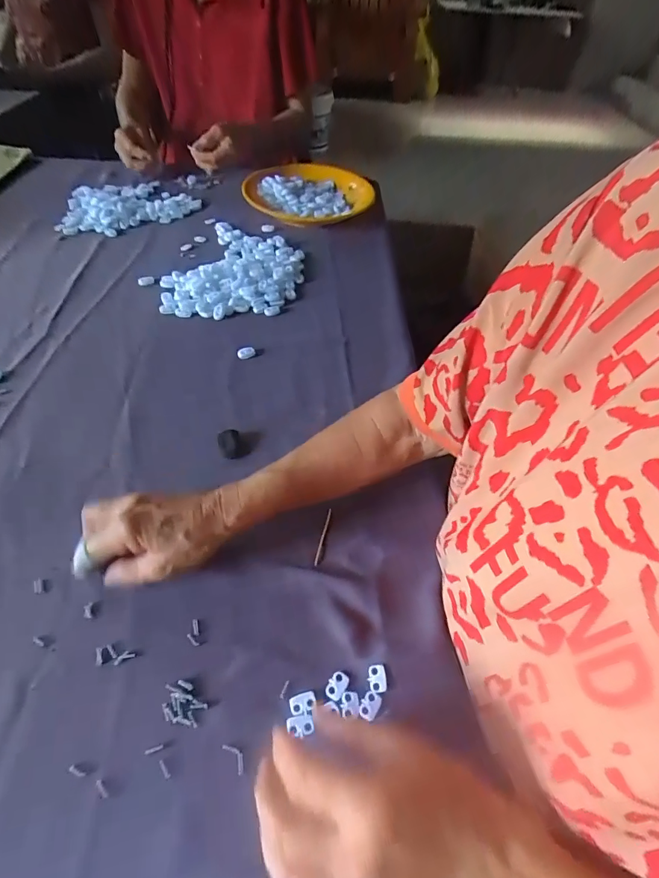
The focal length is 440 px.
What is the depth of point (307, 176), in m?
0.814
